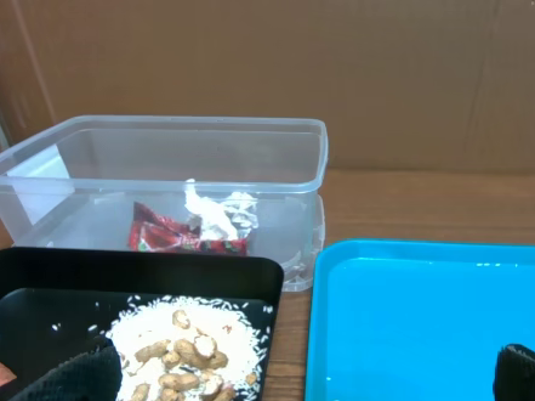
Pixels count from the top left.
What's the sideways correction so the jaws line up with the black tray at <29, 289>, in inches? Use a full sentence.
Taken left-right from the claw, the black tray at <29, 289> is located 10.2 inches left.
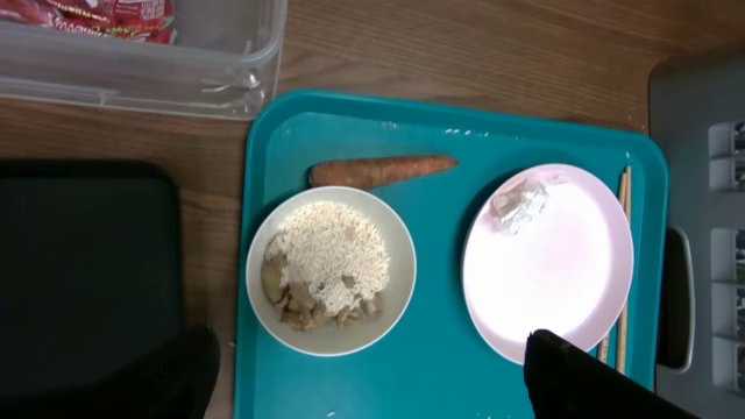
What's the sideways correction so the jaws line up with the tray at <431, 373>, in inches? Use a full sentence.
Taken left-right from the claw, the tray at <431, 373> is located 2.1 inches right.
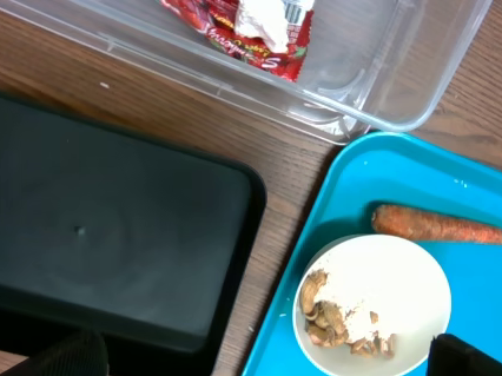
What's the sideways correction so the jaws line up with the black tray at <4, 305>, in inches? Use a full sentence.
Taken left-right from the claw, the black tray at <4, 305> is located 8.8 inches left.
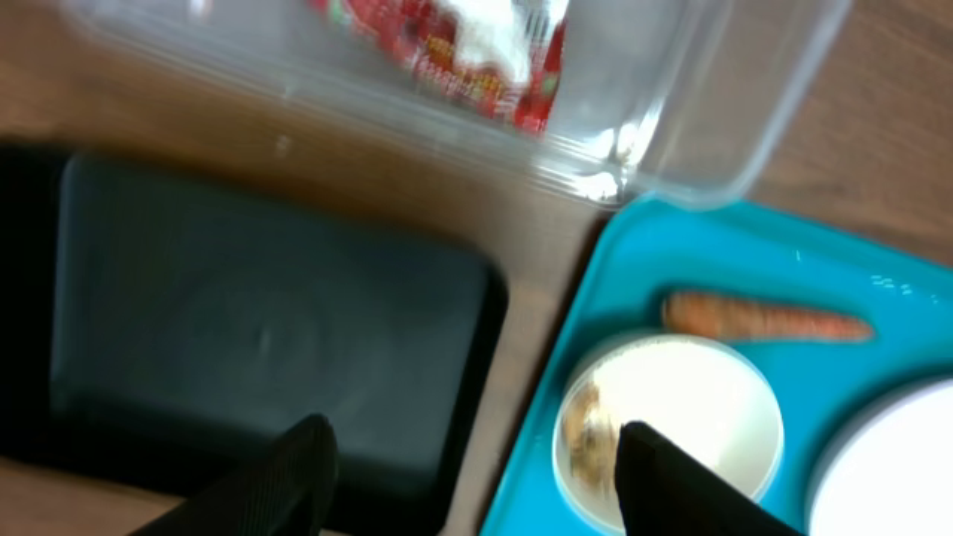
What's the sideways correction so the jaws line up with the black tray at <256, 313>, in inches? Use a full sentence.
Taken left-right from the claw, the black tray at <256, 313> is located 5.2 inches left.
